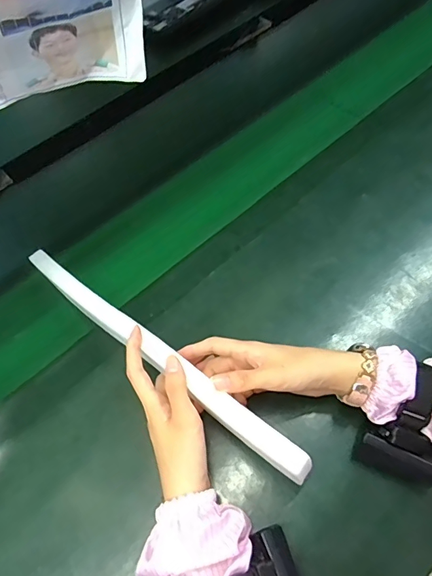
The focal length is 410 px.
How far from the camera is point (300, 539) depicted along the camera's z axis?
1.206 feet

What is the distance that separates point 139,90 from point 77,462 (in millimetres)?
608

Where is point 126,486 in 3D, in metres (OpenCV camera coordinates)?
(-0.088, 0.193, 0.404)

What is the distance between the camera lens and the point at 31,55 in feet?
0.896

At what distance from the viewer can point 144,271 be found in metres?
0.574

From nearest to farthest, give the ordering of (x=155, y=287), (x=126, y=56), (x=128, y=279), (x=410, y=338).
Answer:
(x=126, y=56) → (x=410, y=338) → (x=155, y=287) → (x=128, y=279)

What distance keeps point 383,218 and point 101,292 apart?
383mm

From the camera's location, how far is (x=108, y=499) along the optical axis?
39.8cm

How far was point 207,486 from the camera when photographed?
1.119 ft

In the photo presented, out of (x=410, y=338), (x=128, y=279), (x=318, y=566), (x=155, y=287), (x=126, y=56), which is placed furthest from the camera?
(x=128, y=279)

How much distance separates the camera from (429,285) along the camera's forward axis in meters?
0.484

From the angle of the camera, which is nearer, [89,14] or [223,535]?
[89,14]

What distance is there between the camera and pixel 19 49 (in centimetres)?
26.5

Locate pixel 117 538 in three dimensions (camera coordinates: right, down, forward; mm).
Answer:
(-91, 231, 381)

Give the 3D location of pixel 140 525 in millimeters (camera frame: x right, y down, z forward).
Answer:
(-71, 221, 386)

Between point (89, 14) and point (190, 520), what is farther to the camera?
point (190, 520)

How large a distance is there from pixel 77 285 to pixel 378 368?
31.7cm

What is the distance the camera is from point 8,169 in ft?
2.061

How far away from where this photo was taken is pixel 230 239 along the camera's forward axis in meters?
0.531

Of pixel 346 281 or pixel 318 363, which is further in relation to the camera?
pixel 346 281

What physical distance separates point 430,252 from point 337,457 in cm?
27.4

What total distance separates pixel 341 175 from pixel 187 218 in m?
0.222

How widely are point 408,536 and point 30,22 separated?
1.595 ft
